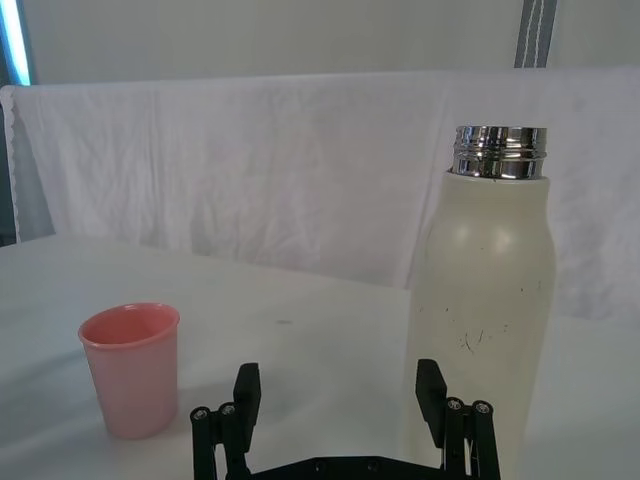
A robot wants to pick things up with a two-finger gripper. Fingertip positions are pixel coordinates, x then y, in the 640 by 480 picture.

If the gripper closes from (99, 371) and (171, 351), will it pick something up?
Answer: No

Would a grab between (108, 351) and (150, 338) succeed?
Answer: No

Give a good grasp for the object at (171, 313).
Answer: [[67, 372], [196, 343]]

